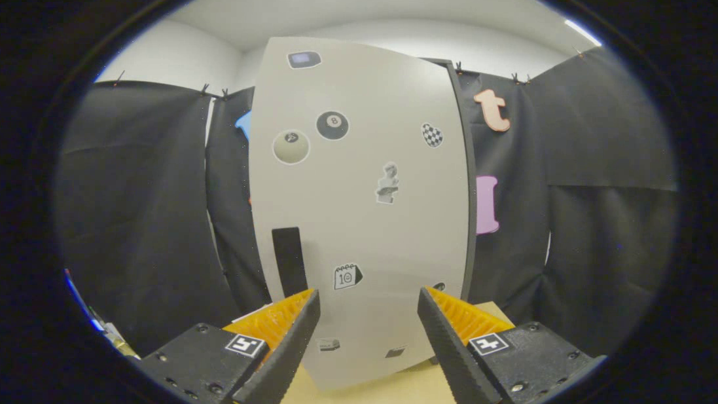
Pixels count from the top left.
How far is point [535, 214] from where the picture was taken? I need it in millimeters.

Approx. 819 mm

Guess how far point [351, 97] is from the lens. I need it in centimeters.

Approx. 26.2 cm

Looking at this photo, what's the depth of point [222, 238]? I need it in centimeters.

Approx. 91.8 cm

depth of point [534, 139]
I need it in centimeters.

Approx. 77.5 cm

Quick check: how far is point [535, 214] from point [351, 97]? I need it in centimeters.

Approx. 111.7 cm

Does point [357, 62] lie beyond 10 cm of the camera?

Yes

